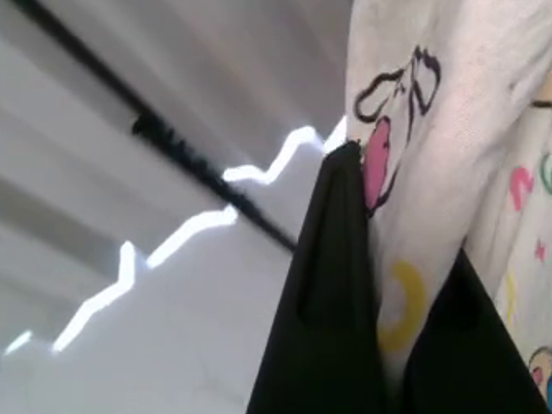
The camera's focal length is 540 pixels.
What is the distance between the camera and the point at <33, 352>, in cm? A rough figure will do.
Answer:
151 centimeters
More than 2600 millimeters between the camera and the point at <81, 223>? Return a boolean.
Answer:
false
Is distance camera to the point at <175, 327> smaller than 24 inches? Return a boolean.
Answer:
false
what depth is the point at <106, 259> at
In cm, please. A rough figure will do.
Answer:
145 centimeters
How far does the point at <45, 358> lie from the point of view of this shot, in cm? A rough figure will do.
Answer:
149 centimeters
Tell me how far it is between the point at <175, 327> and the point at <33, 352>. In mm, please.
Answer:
440 millimeters
